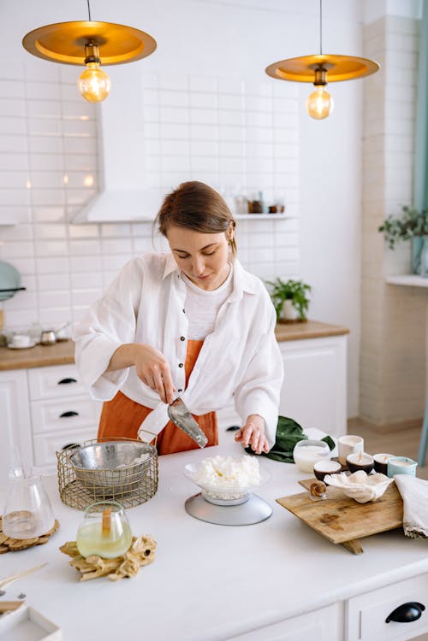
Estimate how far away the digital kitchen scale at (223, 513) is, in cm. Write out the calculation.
Endpoints: (184, 508), (272, 511)
Actual size ≈ 22.4 cm
Size in pixels = √((272 − 184)² + (511 − 508)²) = 88 px
Focal length ≈ 600 px
Depth = focal length × actual size / size in pixels = 600 × 22.4 / 88 = 152.7 cm
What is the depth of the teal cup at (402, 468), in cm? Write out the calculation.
Endpoints: (387, 466), (417, 466)
Actual size ≈ 8.3 cm
Size in pixels = 417 − 387 = 30 px
Depth = focal length × actual size / size in pixels = 600 × 8.3 / 30 = 166.0 cm
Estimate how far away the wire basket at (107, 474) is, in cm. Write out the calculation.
Endpoints: (57, 474), (158, 474)
Actual size ≈ 27.2 cm
Size in pixels = 158 − 57 = 101 px
Depth = focal length × actual size / size in pixels = 600 × 27.2 / 101 = 161.6 cm
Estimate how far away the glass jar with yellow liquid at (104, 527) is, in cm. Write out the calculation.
Endpoints: (105, 501), (105, 559)
Actual size ≈ 12.2 cm
Size in pixels = 559 − 501 = 58 px
Depth = focal length × actual size / size in pixels = 600 × 12.2 / 58 = 126.2 cm
